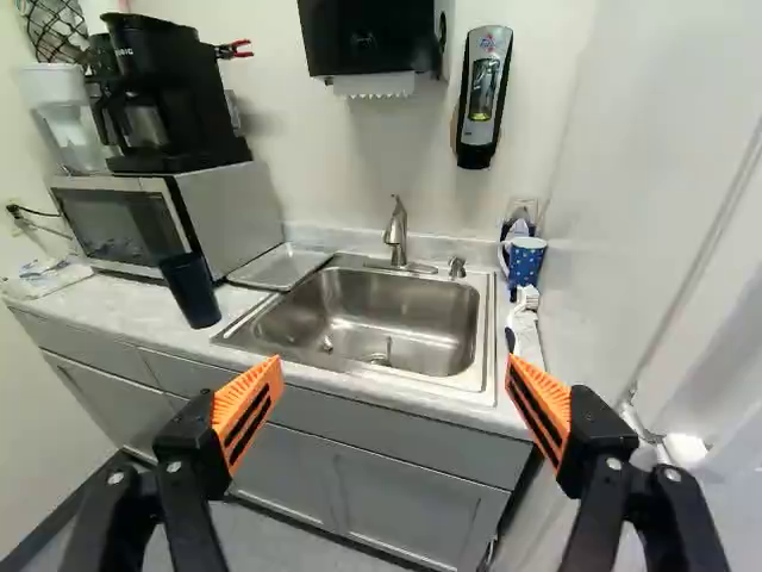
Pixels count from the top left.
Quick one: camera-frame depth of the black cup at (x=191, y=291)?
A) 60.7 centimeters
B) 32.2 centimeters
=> A) 60.7 centimeters
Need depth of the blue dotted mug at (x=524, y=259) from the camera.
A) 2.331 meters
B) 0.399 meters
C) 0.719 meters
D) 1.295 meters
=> C) 0.719 meters
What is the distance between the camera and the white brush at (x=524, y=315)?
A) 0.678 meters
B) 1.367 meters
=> A) 0.678 meters
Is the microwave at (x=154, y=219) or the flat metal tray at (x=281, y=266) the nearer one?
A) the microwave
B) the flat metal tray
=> A) the microwave
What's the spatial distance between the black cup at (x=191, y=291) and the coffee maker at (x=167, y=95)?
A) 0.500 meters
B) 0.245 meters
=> A) 0.500 meters
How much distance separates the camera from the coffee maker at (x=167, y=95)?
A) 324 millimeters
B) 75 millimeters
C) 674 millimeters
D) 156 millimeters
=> C) 674 millimeters
